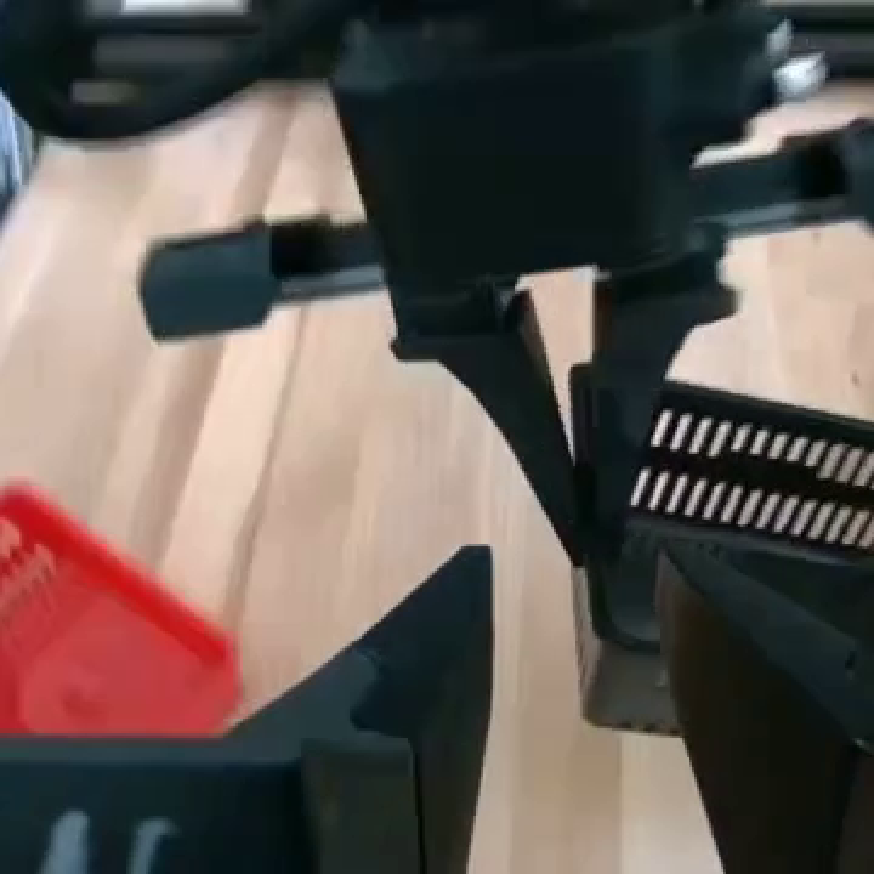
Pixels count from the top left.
Q: Tell me whether the red basket located at [27, 642] is left or right of the black basket located at [768, 472] in the image.
A: left
Q: If someone slid the black basket located at [768, 472] over to the red basket located at [27, 642], would it travel up or down in the frame?
A: down
